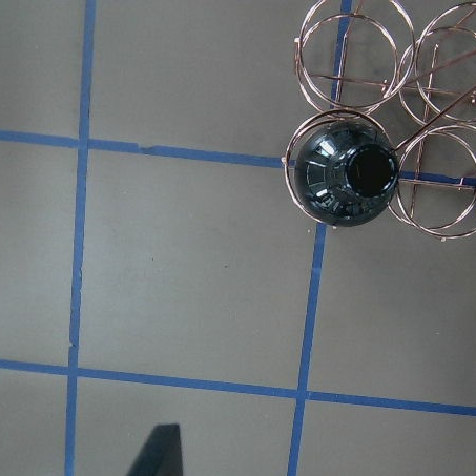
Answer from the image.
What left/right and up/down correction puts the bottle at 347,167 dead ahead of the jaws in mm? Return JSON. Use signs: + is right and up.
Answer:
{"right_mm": 15, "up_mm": 92}
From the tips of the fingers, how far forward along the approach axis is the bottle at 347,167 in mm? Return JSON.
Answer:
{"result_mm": 82}
